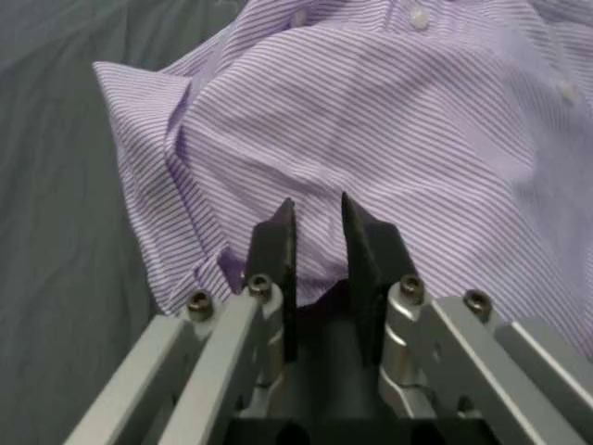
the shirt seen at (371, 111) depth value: 14.6 centimeters
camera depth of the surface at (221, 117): 15.1 centimeters
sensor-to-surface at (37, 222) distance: 22.9 centimeters
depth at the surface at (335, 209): 15.1 centimeters
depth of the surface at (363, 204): 15.0 centimeters
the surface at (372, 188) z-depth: 15.0 centimeters
